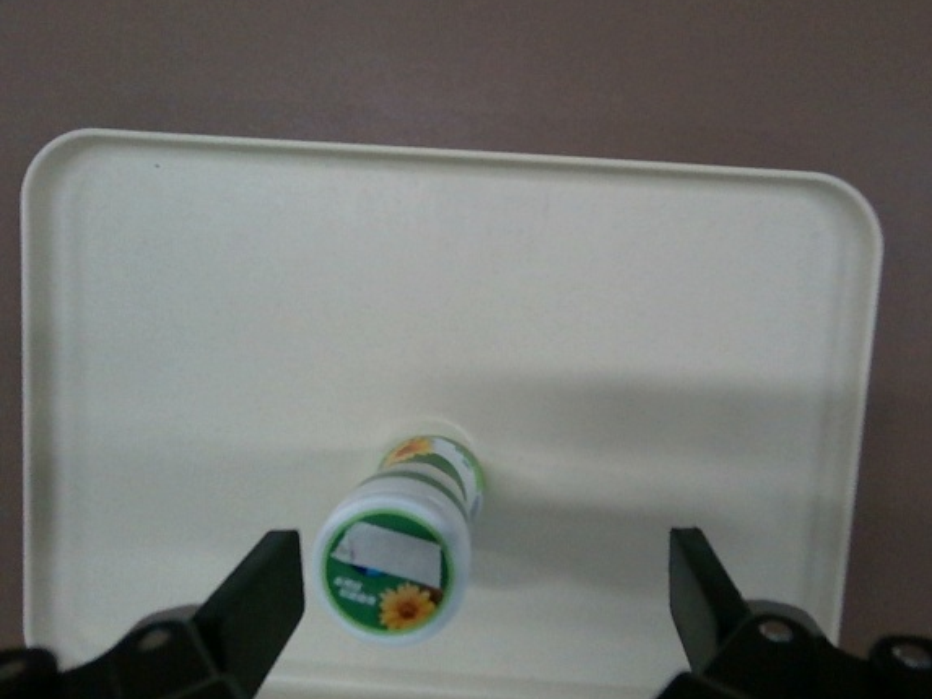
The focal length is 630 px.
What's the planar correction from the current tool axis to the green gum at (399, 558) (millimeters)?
To center the green gum at (399, 558) on the tool axis, the gripper moves 31 mm left and 28 mm down.
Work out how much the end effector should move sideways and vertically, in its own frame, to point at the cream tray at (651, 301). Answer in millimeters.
The gripper should go 65 mm right and 44 mm up.
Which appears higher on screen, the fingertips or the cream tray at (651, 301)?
In the image, the cream tray at (651, 301) appears higher than the fingertips.
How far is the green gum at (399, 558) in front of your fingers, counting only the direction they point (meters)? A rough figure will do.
0.04 m.
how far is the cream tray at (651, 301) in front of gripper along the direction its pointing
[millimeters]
Close to 138 mm.
